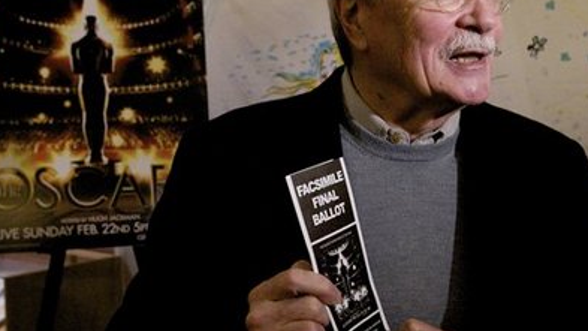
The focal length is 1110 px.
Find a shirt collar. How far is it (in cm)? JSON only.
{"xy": [386, 128], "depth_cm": 114.7}
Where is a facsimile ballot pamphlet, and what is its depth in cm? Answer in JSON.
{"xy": [341, 262], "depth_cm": 92.8}
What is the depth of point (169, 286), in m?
1.151
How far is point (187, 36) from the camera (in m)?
1.644
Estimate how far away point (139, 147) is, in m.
1.622
